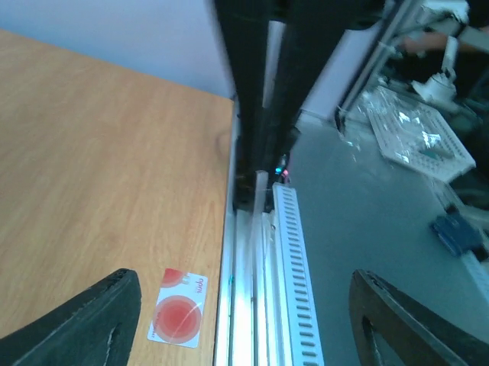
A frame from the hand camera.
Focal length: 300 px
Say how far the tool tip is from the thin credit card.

27.6 cm, roughly.

